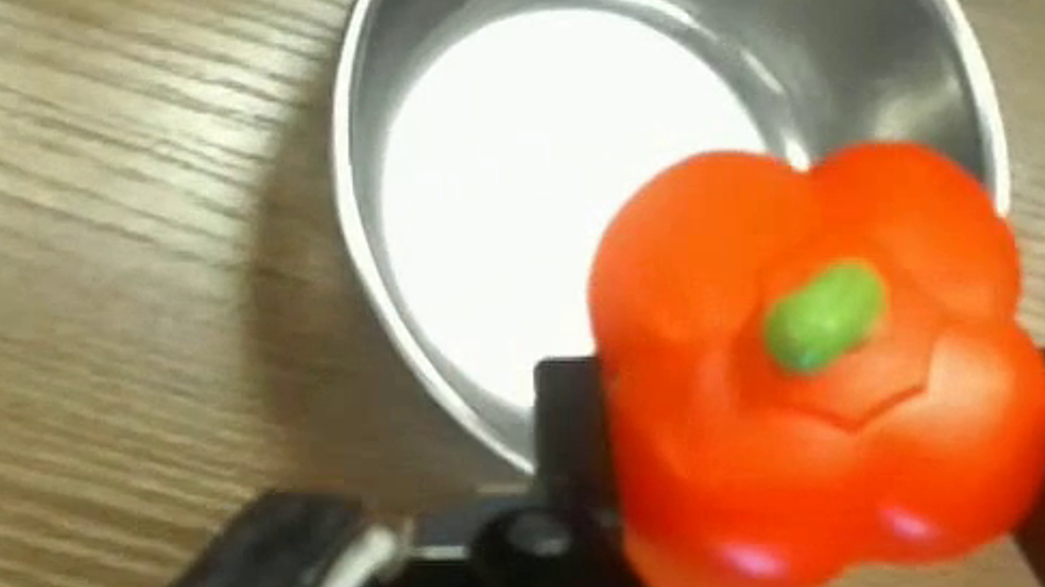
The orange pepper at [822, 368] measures 4.2 centimeters across.
